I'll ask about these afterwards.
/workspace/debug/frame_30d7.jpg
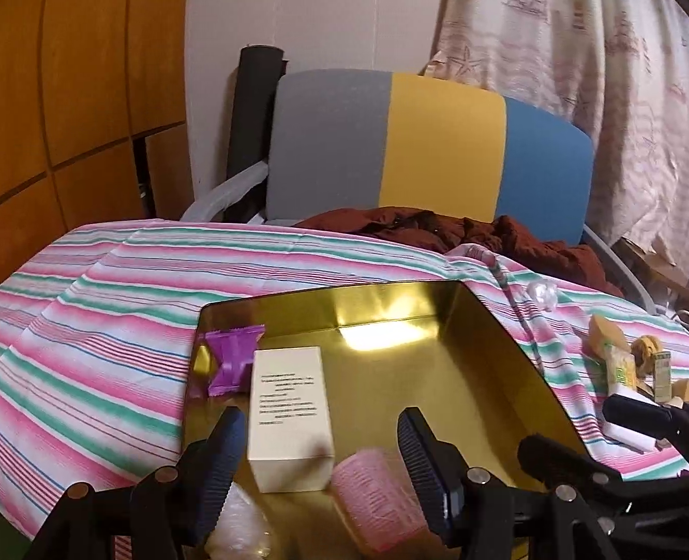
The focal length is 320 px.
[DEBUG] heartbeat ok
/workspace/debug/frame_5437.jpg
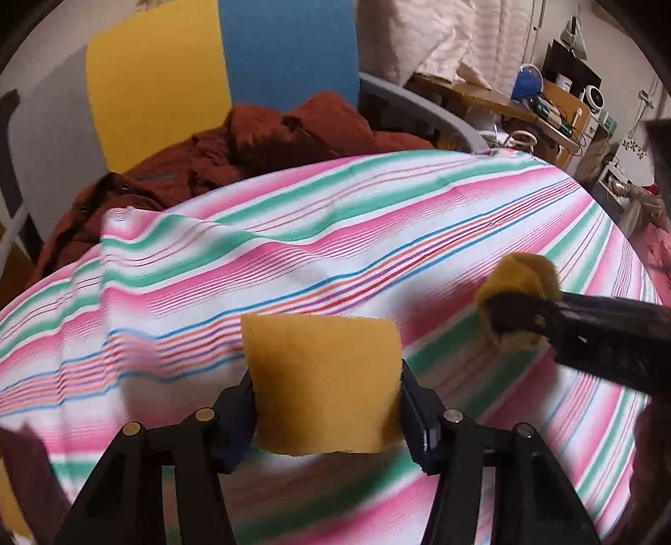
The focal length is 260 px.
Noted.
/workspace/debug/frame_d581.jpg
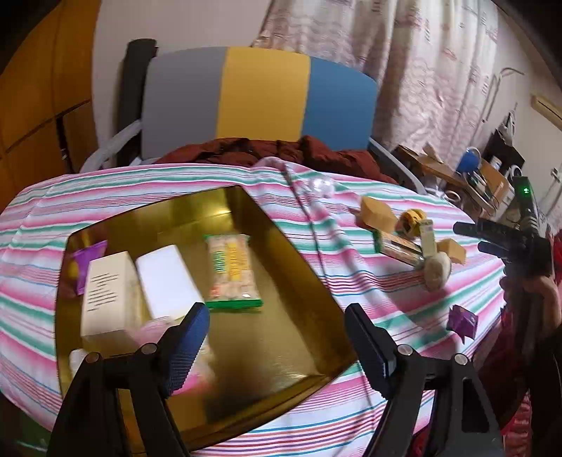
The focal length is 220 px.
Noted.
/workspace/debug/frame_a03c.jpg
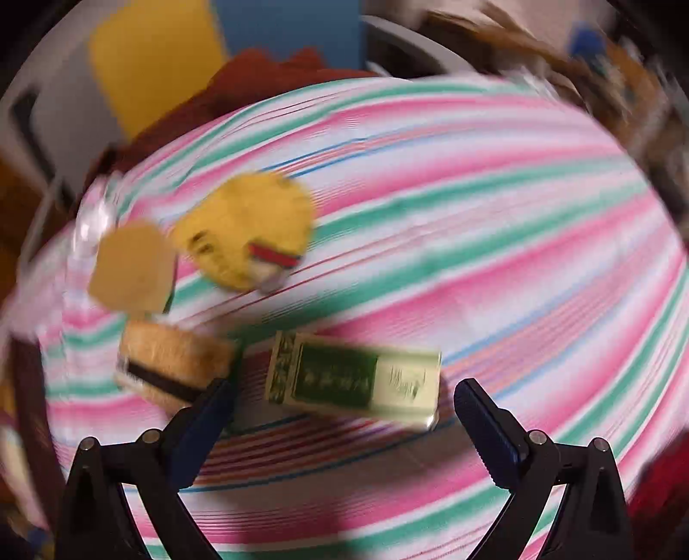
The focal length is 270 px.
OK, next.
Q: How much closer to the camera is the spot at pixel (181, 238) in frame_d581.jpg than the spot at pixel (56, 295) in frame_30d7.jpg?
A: 6.7 centimeters
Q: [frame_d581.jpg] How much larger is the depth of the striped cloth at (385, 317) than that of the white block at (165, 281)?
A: 3.3 centimeters
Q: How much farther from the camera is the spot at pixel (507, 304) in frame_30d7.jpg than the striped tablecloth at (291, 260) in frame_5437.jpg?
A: 23.6 centimeters
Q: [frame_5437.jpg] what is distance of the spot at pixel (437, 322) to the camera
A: 16.0 centimeters
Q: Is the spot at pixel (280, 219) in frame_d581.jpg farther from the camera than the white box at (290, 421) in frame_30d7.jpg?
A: Yes
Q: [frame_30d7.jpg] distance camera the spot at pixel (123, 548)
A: 11.9 centimeters
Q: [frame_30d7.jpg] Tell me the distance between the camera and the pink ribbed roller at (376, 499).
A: 15.4 centimeters
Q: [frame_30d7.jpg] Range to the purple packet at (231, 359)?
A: 25.1 centimeters
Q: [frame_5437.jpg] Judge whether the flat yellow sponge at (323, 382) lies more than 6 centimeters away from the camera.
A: Yes
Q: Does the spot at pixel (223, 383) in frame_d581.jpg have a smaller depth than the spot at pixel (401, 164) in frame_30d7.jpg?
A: Yes
